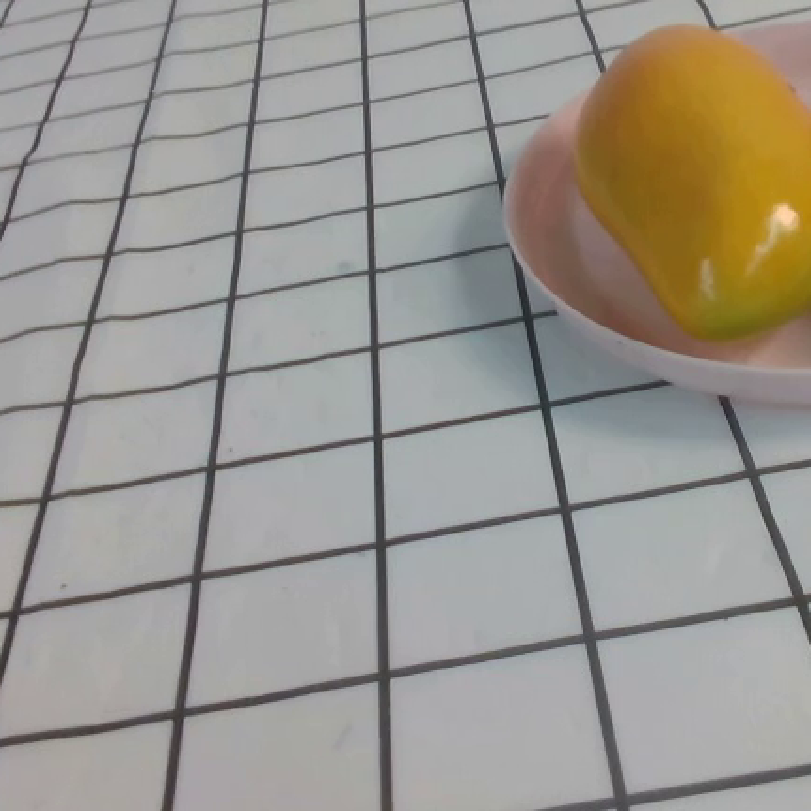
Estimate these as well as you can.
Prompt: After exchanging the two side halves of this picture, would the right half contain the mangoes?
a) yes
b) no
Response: b

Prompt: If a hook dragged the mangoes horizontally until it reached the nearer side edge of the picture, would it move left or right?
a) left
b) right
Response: b

